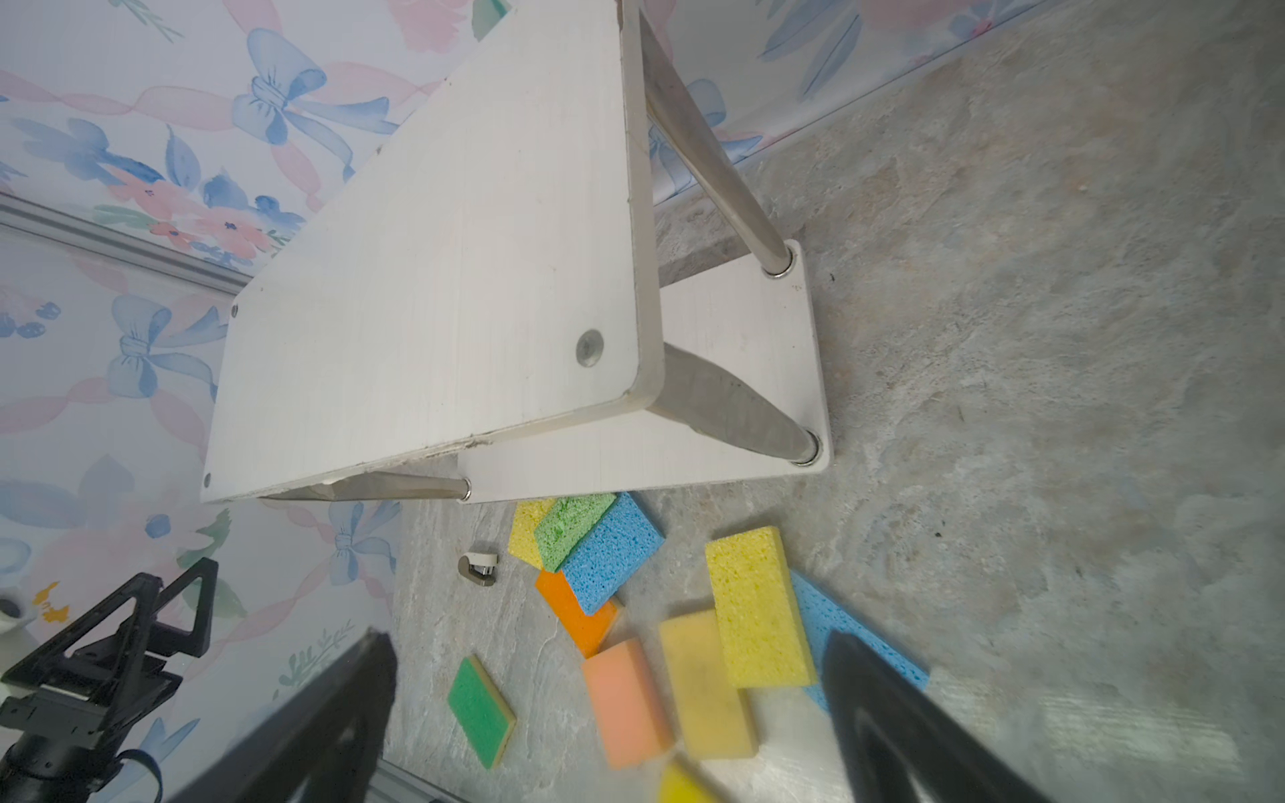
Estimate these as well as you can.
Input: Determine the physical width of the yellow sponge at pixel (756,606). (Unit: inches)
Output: 3.0
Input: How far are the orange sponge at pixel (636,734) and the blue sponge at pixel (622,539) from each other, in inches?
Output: 7.0
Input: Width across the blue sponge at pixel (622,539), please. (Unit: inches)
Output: 2.7
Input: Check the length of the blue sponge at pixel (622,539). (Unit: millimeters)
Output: 119
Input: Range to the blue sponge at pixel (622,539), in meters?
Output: 0.515
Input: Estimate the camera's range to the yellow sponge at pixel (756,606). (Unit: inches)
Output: 16.1
